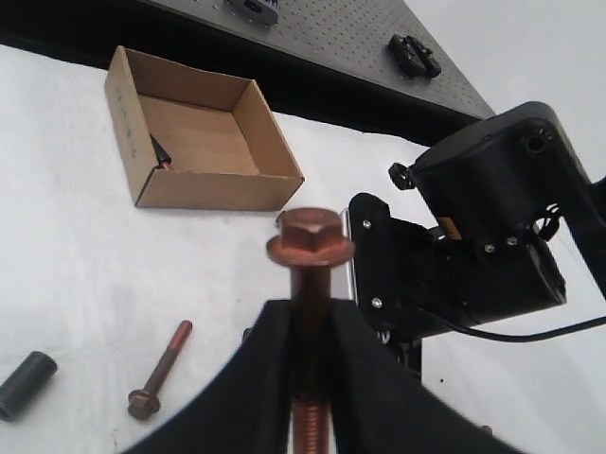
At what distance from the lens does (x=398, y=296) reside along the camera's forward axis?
255mm

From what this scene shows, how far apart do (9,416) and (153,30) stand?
0.404m

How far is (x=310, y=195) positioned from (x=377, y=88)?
0.886ft

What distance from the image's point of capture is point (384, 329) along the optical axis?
24.9 cm

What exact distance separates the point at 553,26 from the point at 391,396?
3.146 ft

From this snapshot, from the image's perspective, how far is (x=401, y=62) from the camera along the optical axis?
0.798 meters

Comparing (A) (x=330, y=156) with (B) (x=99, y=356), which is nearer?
(B) (x=99, y=356)

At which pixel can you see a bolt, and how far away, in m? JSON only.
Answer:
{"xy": [310, 248], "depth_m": 0.100}

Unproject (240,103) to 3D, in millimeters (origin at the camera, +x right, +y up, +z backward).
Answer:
(-72, 117, -528)

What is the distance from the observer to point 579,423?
51.9 centimetres

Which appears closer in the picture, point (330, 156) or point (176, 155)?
point (176, 155)

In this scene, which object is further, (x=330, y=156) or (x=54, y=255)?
(x=330, y=156)

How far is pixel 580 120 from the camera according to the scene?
0.810 m

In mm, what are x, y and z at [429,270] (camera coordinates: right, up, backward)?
(72, -36, -269)

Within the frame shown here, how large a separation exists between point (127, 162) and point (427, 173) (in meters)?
0.265

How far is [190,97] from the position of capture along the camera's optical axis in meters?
0.500

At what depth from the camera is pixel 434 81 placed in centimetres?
86.1

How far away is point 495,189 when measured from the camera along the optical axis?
0.230m
